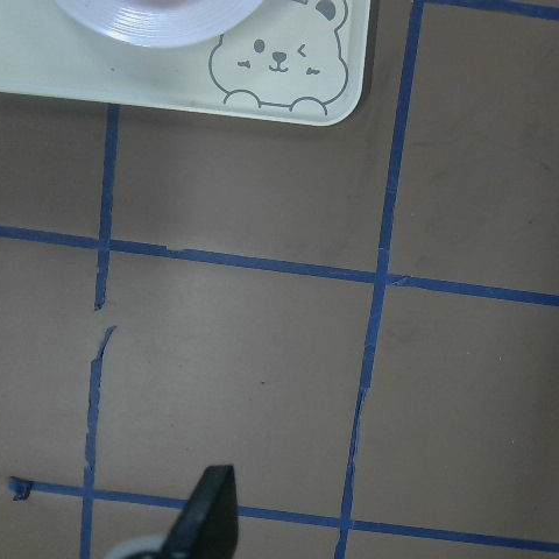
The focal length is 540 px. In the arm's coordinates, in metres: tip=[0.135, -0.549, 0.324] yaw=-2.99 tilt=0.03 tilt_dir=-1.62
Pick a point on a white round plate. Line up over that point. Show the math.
White round plate: at (162, 23)
Going straight down, the gripper lands at: (370, 312)
Offset right in the image ≈ -0.168 m
Offset up in the image ≈ 0.247 m
Image right, in the arm's axes = (cos(yaw), sin(yaw)) = (cos(-2.99), sin(-2.99)) = (-0.989, -0.151)
Image up, in the arm's axes = (-sin(yaw), cos(yaw)) = (0.151, -0.989)
Move = offset right × image right + offset up × image up = -0.168 × (-0.989, -0.151) + 0.247 × (0.151, -0.989) = (0.203, -0.219) m
New position = tip + move = (0.135, -0.549) + (0.203, -0.219) = (0.338, -0.768) m
Distance to move = √(0.203² + (-0.219)²) = 0.299 m
Already lined up (within 0.02 m)? 0.299 ≥ 0.02, so no
